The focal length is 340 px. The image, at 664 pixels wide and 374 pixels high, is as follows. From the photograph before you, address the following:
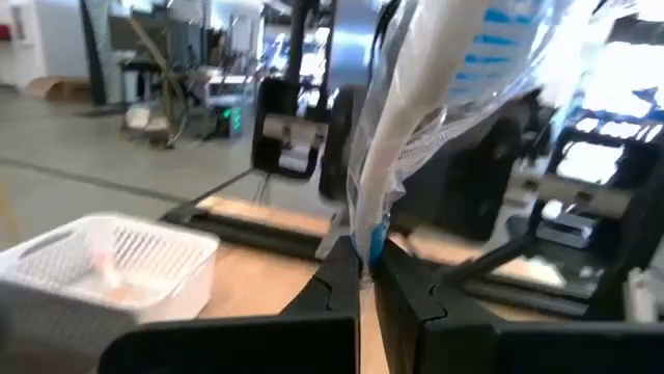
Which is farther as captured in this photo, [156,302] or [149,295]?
[149,295]

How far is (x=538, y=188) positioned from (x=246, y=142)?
4.81 metres

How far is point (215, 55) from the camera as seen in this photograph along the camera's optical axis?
470.8 cm

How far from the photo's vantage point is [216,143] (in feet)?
14.97

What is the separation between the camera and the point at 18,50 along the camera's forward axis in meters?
5.09

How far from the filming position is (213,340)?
0.04 metres

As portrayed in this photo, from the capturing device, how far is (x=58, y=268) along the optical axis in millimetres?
409

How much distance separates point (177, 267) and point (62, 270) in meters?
0.13

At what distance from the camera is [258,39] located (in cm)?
482.8

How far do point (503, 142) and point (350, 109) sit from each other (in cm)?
7.2

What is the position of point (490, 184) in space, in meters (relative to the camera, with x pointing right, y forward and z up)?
(0.071, 0.152, 0.003)

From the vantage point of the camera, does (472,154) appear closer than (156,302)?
Yes

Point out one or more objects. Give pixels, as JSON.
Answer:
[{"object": "toothbrush", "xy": [411, 97]}]

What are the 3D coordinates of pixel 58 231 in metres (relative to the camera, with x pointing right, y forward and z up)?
(-0.339, 0.408, -0.050)

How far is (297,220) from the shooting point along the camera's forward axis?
0.69 meters

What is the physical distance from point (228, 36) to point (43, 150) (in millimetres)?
2664

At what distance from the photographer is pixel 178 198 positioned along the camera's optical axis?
9.038 ft

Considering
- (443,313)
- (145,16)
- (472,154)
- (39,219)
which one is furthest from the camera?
(145,16)
